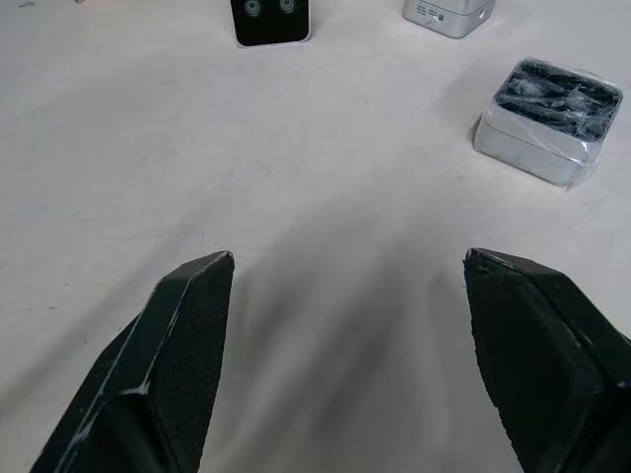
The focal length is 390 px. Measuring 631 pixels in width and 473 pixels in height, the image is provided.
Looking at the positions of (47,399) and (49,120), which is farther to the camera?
(49,120)

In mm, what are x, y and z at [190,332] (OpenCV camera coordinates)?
(-22, 18, 71)

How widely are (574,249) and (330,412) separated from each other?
0.104 meters

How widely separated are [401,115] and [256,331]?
0.121 metres

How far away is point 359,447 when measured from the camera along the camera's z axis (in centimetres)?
10.0

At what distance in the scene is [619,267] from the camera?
5.22 inches

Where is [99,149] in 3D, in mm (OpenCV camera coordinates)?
(-91, -37, 167)

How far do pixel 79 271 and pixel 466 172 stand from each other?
0.497 ft

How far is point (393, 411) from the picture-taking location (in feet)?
0.343

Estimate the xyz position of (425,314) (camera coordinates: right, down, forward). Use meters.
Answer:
(0.036, 0.025, 0.121)

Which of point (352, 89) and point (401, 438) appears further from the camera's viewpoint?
point (352, 89)

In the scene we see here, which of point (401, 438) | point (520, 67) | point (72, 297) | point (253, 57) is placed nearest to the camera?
point (401, 438)

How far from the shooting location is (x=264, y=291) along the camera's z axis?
12.6cm

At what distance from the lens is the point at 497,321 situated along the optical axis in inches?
3.19

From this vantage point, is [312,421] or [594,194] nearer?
[312,421]

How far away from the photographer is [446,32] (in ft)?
0.718

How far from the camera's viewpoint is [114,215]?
0.479 feet

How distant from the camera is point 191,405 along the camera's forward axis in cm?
6.9

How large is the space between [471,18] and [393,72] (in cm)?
6.2

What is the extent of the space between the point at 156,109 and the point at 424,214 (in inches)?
5.18

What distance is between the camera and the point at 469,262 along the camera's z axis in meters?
0.099

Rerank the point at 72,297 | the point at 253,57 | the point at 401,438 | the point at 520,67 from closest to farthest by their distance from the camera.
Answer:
the point at 401,438 < the point at 72,297 < the point at 520,67 < the point at 253,57

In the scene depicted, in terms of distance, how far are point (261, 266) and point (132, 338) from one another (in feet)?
0.228
